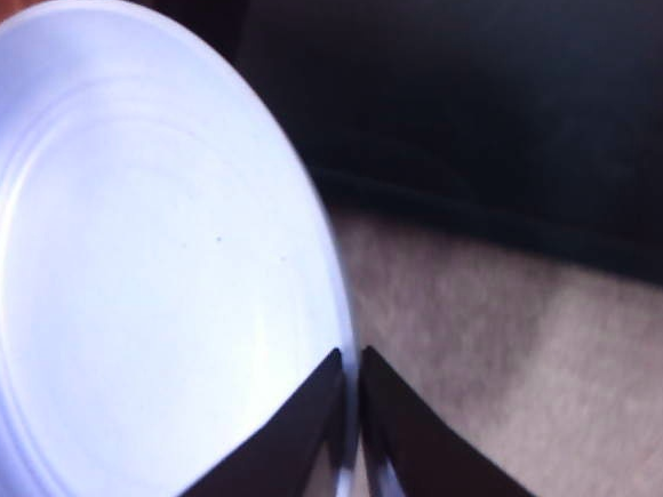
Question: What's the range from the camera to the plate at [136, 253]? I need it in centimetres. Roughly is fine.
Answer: Roughly 16 centimetres

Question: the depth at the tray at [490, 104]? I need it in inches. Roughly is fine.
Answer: Roughly 7 inches

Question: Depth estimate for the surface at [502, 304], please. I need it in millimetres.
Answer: Roughly 175 millimetres

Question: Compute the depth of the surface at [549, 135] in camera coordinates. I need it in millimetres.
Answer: Roughly 165 millimetres

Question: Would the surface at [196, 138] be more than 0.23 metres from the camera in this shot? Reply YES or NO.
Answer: NO

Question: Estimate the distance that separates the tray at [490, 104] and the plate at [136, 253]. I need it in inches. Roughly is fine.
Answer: Roughly 5 inches

